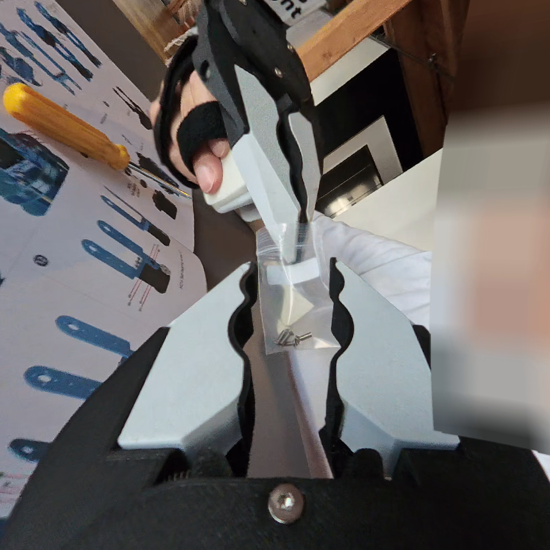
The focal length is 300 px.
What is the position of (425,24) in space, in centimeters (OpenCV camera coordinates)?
(208.6, -338.3, 419.7)

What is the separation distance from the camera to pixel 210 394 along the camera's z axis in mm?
73

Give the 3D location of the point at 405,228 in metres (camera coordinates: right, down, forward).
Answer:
(1.195, -0.407, 2.682)

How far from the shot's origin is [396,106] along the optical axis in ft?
16.082

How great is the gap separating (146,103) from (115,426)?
1.247 feet

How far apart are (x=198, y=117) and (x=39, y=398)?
0.149 meters

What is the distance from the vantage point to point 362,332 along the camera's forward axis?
88mm

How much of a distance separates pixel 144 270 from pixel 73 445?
0.417 feet

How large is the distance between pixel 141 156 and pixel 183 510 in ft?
0.940

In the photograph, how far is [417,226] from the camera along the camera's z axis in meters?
2.638

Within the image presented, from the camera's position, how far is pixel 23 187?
14.4cm

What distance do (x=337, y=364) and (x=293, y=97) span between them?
0.179 m

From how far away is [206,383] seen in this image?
76 millimetres

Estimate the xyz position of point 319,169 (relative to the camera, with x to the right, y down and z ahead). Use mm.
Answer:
(29, -64, 192)

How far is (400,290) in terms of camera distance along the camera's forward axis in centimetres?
35.4

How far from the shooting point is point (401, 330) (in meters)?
0.088

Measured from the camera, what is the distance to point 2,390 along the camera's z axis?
0.104 meters

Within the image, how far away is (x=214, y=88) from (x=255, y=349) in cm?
19.1
